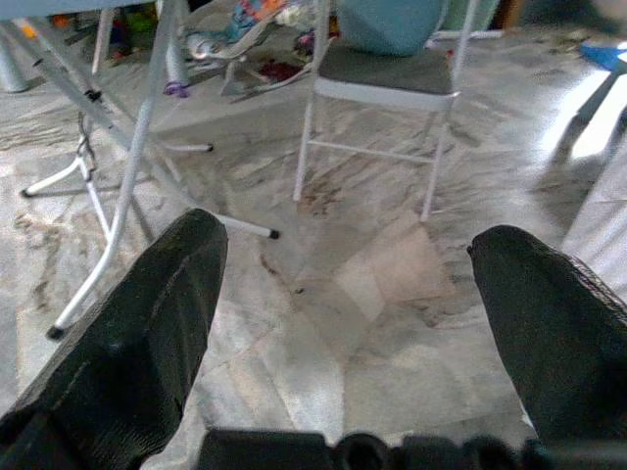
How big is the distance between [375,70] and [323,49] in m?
0.19

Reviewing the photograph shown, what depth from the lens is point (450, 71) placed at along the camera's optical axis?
3.371 ft

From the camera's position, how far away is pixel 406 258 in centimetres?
107.5

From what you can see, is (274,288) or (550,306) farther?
(274,288)

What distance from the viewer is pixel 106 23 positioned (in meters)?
0.98

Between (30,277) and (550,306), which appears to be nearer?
(550,306)

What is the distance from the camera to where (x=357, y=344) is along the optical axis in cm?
90.2

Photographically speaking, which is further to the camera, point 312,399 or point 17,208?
point 17,208

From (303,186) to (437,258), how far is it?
1.503 ft

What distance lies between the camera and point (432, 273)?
1047mm

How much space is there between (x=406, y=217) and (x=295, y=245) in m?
0.35

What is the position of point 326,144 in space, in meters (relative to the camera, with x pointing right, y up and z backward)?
(0.043, 0.261, -1.185)

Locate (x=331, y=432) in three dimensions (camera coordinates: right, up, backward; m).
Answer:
(0.038, -0.392, -0.775)

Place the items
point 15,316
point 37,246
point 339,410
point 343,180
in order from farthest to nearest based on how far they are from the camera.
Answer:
point 343,180, point 37,246, point 15,316, point 339,410

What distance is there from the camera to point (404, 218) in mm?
1179

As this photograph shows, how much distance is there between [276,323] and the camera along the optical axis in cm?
92.6

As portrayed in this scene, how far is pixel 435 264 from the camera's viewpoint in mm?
1068

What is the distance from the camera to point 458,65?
1.05 metres

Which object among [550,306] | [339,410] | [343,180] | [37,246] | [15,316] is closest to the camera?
[550,306]

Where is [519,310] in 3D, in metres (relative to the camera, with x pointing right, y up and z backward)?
(0.043, -0.016, -0.082)

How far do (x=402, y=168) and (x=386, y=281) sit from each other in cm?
48.1

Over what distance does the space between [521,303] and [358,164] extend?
128.4 cm

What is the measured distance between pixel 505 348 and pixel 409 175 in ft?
4.19
